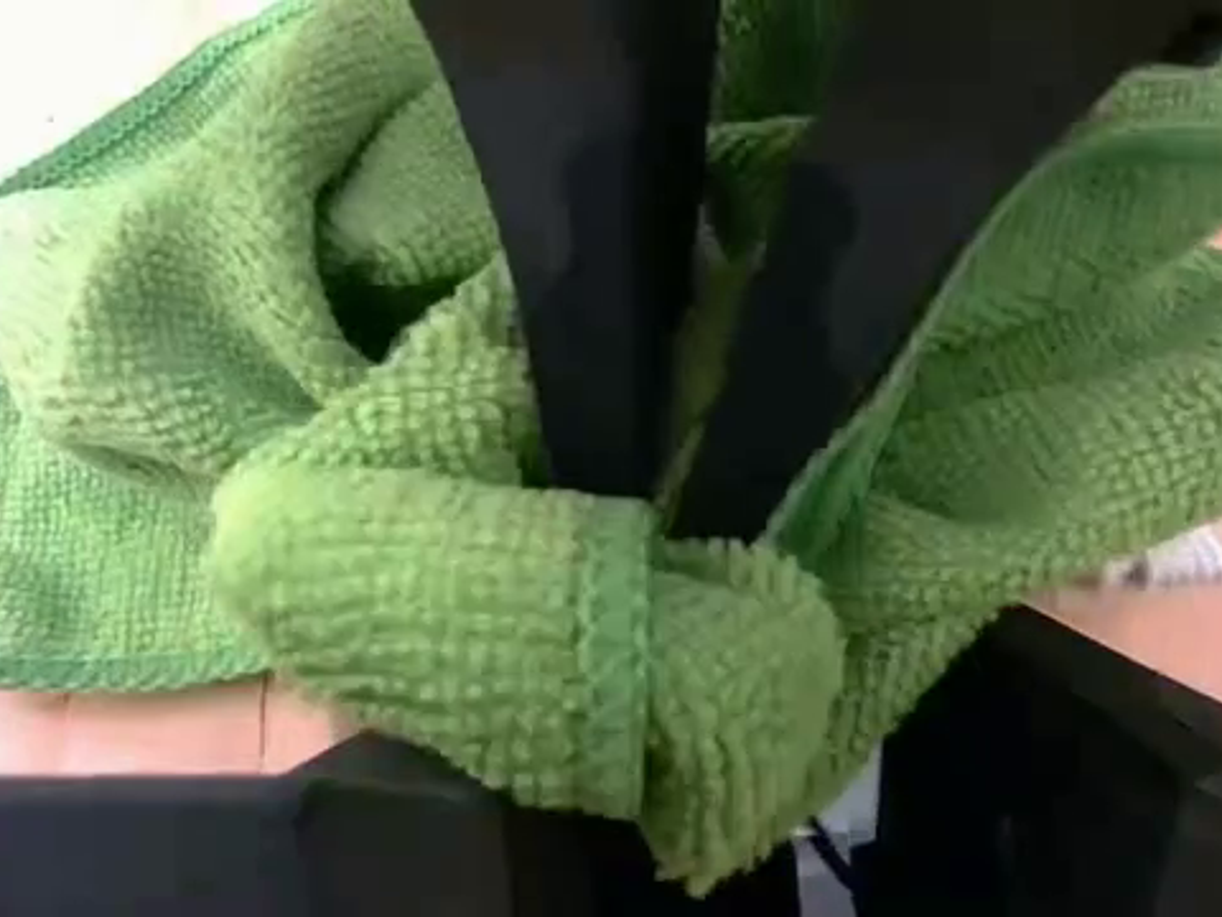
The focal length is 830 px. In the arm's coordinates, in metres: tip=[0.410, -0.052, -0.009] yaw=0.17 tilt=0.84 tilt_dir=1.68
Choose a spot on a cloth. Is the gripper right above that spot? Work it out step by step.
Cloth: pixel (724, 699)
Where the gripper would land: (788, 610)
Offset right in the picture ≈ -0.012 m
Offset up in the picture ≈ -0.020 m
Picture right, in the arm's axes = (cos(yaw), sin(yaw)) = (cos(0.17), sin(0.17)) = (0.986, 0.169)
Picture up, in the arm's axes = (-sin(yaw), cos(yaw)) = (-0.169, 0.986)
Move = offset right × picture right + offset up × picture up = -0.012 × (0.986, 0.169) + (-0.020) × (-0.169, 0.986) = (-0.008, -0.022) m
Goal = tip + move = (0.410, -0.052) + (-0.008, -0.022) = (0.402, -0.074) m
Distance to move = √((-0.008)² + (-0.022)²) = 0.023 m
Lined up (within 0.02 m)? 0.023 ≥ 0.02, so no
